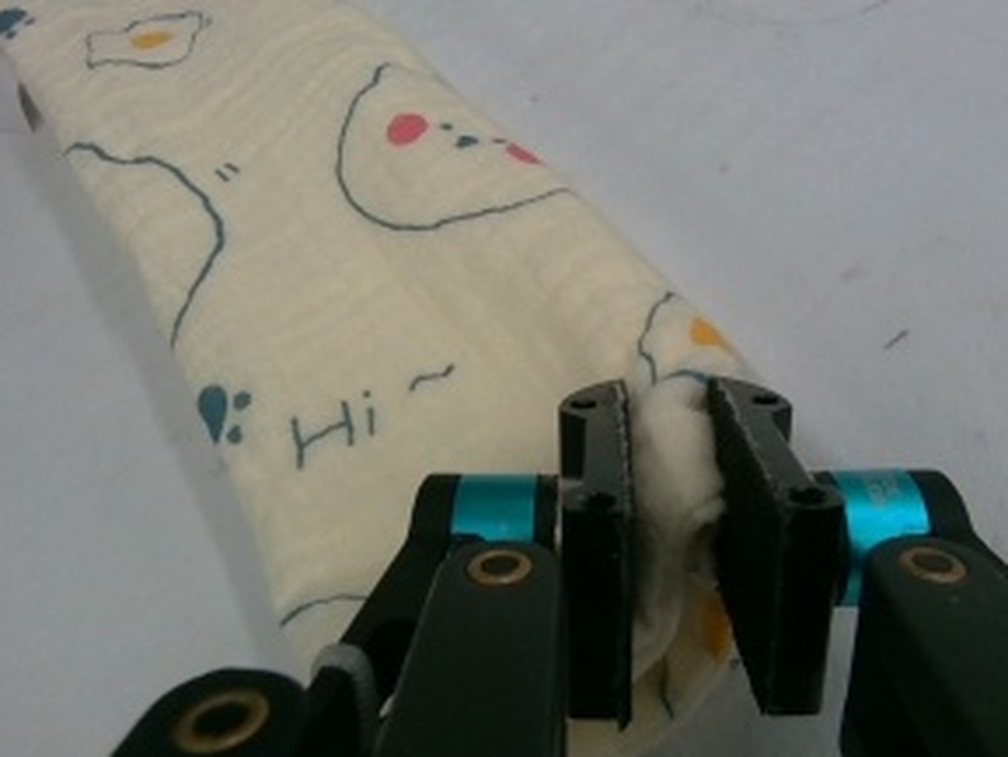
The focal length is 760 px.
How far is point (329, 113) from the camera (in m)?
0.16
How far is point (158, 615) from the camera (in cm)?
13.0
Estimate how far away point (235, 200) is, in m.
0.15
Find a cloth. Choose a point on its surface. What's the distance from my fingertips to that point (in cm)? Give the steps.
Where the fingertips would meet: pixel (648, 462), depth ~ 11.2 cm
Cloth: pixel (395, 287), depth ~ 12.4 cm
Ahead = object depth - fingertip depth = 12.4 - 11.2 = 1.2 cm
Right of the fingertips ~ -4.0 cm
Down from the fingertips ~ -2.8 cm
Distance = sqrt(ahead**2 + right**2 + down**2) = sqrt(1.2**2 + (-4.0)**2 + (-2.8)**2) = 5.0 cm
